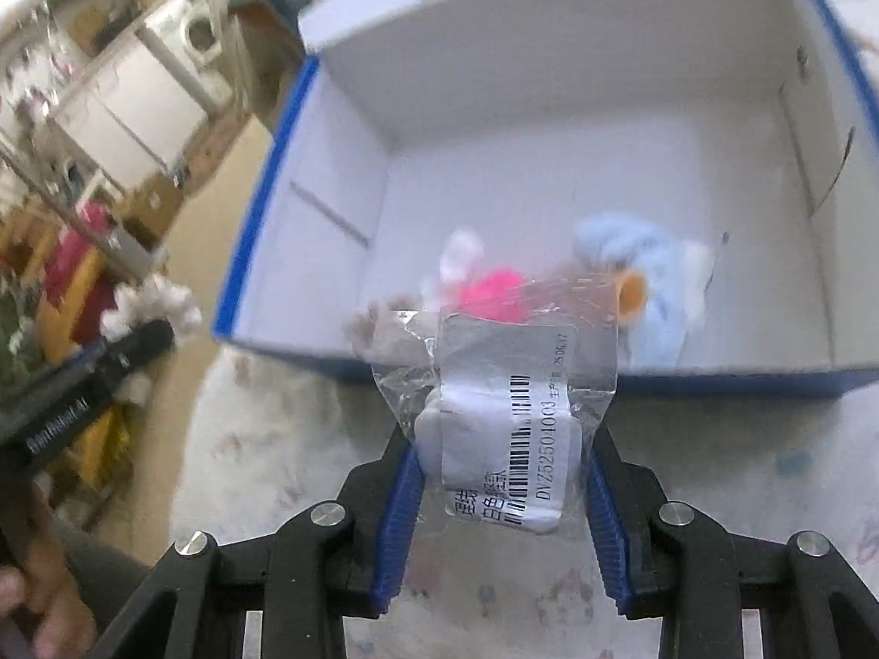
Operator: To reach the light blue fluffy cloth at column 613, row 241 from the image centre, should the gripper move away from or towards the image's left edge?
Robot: away from
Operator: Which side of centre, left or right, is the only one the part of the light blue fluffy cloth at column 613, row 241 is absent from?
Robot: left
